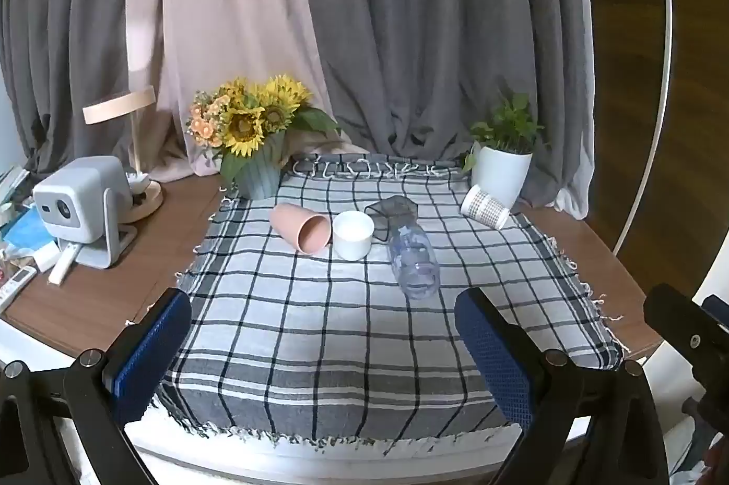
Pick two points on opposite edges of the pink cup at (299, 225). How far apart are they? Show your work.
Actual size ≈ 6.7 cm
Endpoints: (292, 245), (306, 208)
Apparent size = √((306 − 292)² + (245 − 208)²) = 40 px
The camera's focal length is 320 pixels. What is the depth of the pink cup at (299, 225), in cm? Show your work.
Distance = focal length × actual size ÷ apparent size = 320 × 6.7 ÷ 40 = 53.6 cm
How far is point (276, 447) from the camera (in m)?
0.403
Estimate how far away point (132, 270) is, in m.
0.504
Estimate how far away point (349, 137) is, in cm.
85.3
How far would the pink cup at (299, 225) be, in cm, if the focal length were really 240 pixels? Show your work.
Distance = focal length × actual size ÷ apparent size = 240 × 6.7 ÷ 40 = 40.2 cm
